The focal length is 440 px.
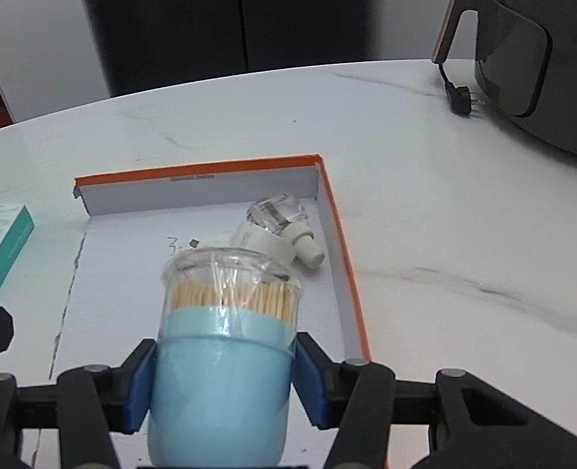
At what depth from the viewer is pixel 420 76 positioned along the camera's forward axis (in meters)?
0.60

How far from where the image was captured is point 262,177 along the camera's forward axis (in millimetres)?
399

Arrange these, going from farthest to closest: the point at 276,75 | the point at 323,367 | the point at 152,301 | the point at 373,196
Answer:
the point at 276,75
the point at 373,196
the point at 152,301
the point at 323,367

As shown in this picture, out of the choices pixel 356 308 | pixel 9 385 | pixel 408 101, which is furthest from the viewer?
pixel 408 101

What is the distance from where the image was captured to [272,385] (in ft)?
0.38

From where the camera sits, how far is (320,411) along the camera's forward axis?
0.10 metres

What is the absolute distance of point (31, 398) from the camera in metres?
0.08

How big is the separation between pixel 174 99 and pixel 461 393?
56.0 cm

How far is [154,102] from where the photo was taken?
56.2 centimetres

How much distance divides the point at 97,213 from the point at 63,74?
3.413 feet

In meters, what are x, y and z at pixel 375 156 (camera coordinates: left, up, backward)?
(-0.095, 0.083, -0.469)

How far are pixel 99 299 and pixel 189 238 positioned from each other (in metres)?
0.10

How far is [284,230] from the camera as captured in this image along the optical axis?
0.35 m

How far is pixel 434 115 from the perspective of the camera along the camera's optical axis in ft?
1.73

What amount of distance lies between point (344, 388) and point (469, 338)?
25.6cm

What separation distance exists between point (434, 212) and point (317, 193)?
4.51 inches

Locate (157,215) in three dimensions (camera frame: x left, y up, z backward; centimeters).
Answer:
(12.2, 1.8, -40.6)

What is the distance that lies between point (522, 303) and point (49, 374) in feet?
1.27

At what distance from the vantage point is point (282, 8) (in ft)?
4.11

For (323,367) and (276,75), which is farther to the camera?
(276,75)

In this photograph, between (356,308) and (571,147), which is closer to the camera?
(356,308)

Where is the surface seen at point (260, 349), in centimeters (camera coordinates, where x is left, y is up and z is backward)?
(0.7, -3.1, -11.6)

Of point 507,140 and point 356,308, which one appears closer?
point 356,308
